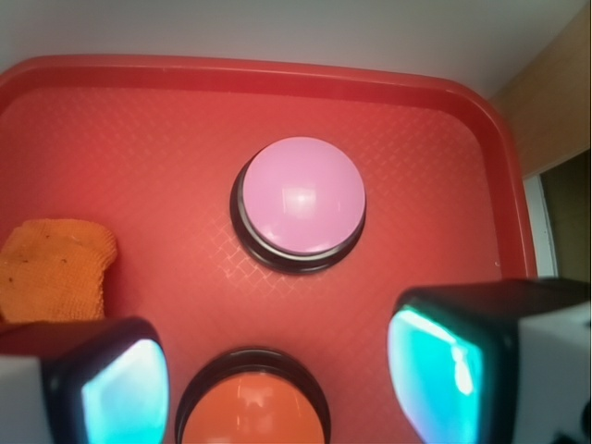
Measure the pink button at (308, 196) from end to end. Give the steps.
Real size ≈ 6.9 cm
Endpoints: (243, 196), (364, 196)
Size in pixels = 364 − 243 = 121 px
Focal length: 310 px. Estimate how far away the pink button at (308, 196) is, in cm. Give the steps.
Depth = focal length × real size ÷ size in pixels = 310 × 6.9 ÷ 121 = 17.7 cm
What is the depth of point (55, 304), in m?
0.144
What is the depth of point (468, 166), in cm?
22.6
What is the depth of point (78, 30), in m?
0.195
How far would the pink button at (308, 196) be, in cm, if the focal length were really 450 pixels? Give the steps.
Depth = focal length × real size ÷ size in pixels = 450 × 6.9 ÷ 121 = 25.7 cm
